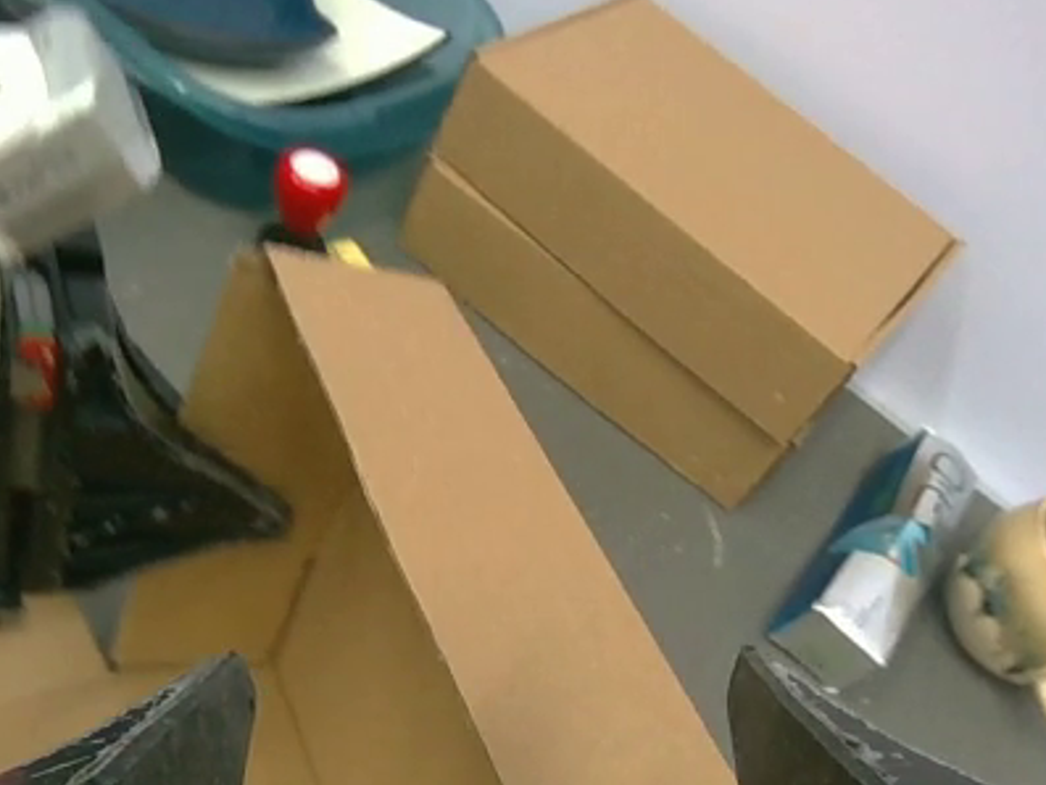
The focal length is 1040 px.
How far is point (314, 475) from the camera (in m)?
0.348
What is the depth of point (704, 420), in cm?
57.3
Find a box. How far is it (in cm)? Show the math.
Pixel: (617, 183)
Opposite edges: (464, 78), (846, 376)
Size in pixels = sqrt((846 - 464)^2 + (376 - 78)^2) = 484 px
Real size ≈ 25.4 cm
Distance from the camera = focal length * real size / size in pixels = 1040 * 25.4 / 484 = 54.6 cm
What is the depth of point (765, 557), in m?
0.591
